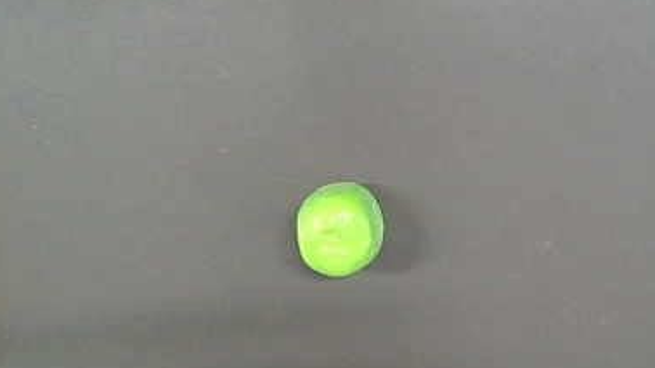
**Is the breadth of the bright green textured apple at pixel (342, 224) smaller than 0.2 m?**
yes

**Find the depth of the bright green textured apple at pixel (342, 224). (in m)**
about 0.51 m

